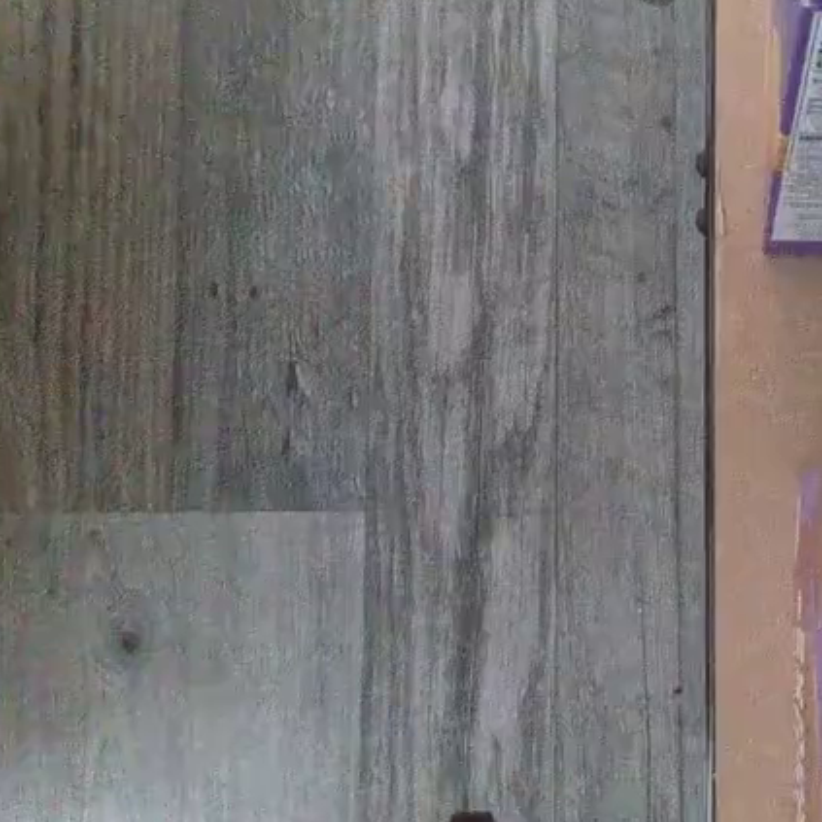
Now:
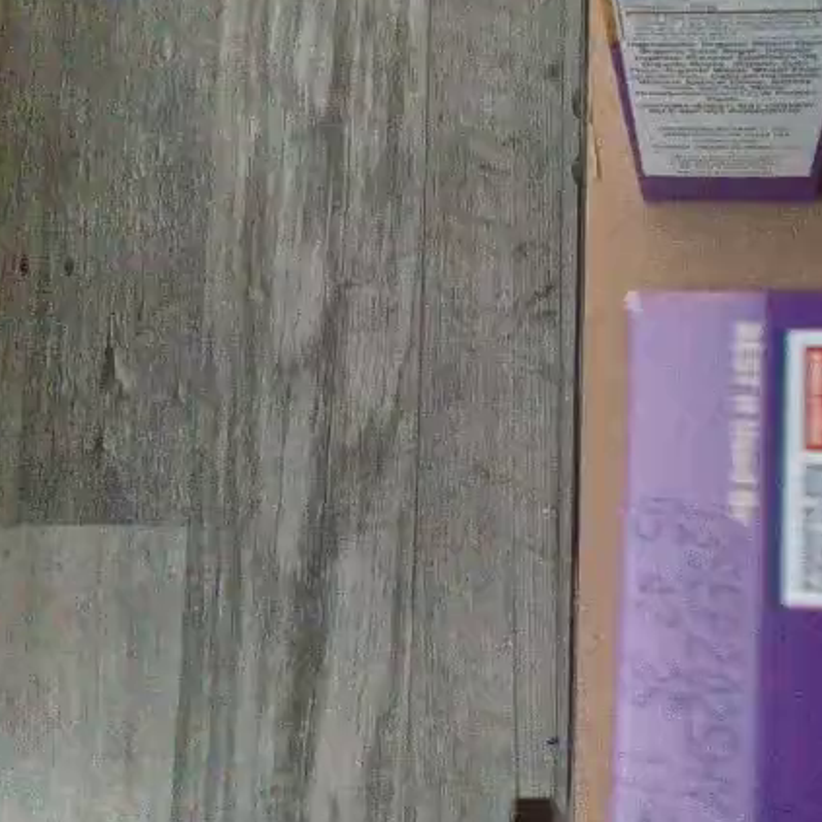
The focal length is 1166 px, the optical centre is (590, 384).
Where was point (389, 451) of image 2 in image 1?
[532, 449]
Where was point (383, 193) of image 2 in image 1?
[521, 228]
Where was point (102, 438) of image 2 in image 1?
[289, 438]
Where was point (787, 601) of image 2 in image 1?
out of view
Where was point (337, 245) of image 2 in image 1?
[482, 273]
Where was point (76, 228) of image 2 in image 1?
[258, 257]
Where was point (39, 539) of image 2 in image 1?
[240, 524]
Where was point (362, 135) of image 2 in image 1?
[501, 178]
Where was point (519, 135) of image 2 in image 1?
[637, 177]
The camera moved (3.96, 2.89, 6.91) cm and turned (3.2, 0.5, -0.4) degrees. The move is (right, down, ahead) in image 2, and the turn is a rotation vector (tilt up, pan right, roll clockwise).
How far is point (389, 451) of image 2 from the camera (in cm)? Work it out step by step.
Same point in image 1: (532, 449)
Lens distortion: small
Corrected for the turn = (532, 449) rotated by (-3.2, -0.5, 0.4) degrees = (521, 514)
Shift in x = 521 - 389 = 132 px
Pixels from centre = 521 - 590 = -69 px
Depth = (focal length × move right - pixels from centre × move ahead) / shift = (1166 × 3.96 - (-69) × 6.91) / 132 = (4617.36 - (-476.79)) / 132 = 5094.15 / 132 = 38.6 cm
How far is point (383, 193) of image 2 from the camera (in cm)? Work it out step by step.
Same point in image 1: (521, 228)
Lens distortion: small
Corrected for the turn = (521, 228) rotated by (-3.2, -0.5, 0.4) degrees = (512, 293)
Shift in x = 512 - 383 = 129 px
Pixels from centre = 512 - 590 = -78 px
Depth = (focal length × move right - pixels from centre × move ahead) / shift = (1166 × 3.96 - (-78) × 6.91) / 129 = (4617.36 - (-538.98)) / 129 = 5156.34 / 129 = 40.0 cm
